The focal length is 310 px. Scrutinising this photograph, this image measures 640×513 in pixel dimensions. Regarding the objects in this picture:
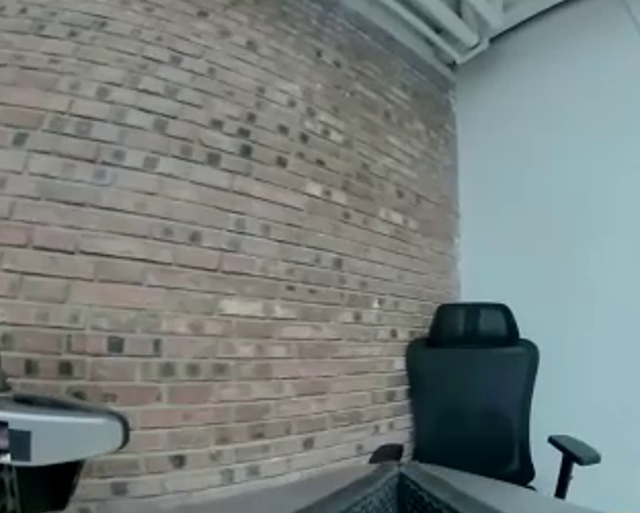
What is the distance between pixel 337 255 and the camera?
1071 millimetres

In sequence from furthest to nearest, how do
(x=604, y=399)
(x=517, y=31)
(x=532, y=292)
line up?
(x=517, y=31)
(x=532, y=292)
(x=604, y=399)

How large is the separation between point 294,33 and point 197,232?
877 mm

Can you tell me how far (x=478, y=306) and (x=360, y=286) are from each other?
1.603 feet

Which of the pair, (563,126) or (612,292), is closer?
(612,292)

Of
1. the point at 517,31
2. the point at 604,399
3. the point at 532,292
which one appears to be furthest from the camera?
the point at 517,31

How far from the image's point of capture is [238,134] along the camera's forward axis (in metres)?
0.975

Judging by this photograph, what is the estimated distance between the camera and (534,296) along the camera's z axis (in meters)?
1.040

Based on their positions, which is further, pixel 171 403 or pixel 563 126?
pixel 563 126

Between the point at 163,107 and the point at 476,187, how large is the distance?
4.402 feet

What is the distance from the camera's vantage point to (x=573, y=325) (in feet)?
2.859

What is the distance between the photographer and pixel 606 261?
81.3cm

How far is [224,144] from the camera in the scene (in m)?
0.948

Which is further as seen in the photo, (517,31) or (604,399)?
(517,31)

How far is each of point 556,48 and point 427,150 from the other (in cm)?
86.0

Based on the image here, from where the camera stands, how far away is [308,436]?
34.77 inches

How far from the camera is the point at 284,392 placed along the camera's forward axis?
2.895 ft

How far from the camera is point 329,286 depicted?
3.387 ft

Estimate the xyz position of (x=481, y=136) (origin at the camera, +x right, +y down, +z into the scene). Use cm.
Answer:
(80.6, -66.3, 145.9)

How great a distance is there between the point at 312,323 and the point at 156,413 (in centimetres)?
50.9

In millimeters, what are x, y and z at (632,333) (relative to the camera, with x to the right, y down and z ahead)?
(1030, 222, 675)

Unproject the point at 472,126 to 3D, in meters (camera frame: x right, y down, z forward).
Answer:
(0.789, -0.742, 1.520)

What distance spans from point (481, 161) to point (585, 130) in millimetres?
534
